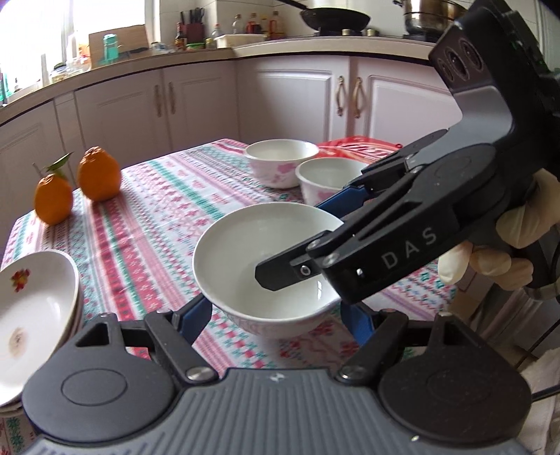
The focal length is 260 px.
Between the knife block at pixel (190,21) and the wok at pixel (334,15), the greater distance from the camera belongs to the knife block.
The camera is separated from pixel (181,240) by 28 cm.
The distance from the wok at pixel (334,15) to the knife block at pixel (190,21) is 90 cm.
Of pixel (305,212) and pixel (382,149), the one in front from the camera's view is pixel (305,212).
